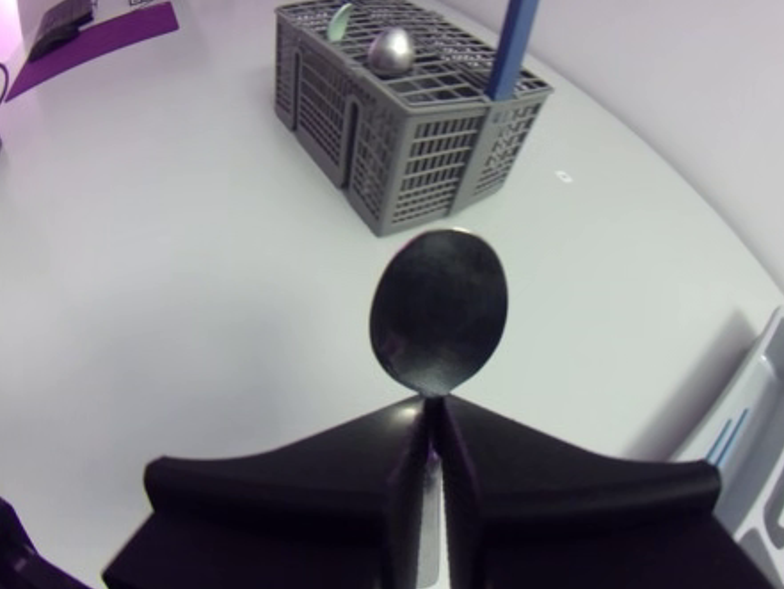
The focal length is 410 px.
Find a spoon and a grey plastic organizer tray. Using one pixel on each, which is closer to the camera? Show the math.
Spoon: at (438, 319), depth ≈ 8.6 cm
Grey plastic organizer tray: at (413, 141), depth ≈ 23.6 cm
Depths: 8.6 < 23.6
Closer to the camera: spoon
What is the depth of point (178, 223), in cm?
27.0
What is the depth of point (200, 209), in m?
0.282
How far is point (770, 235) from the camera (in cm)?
46.0
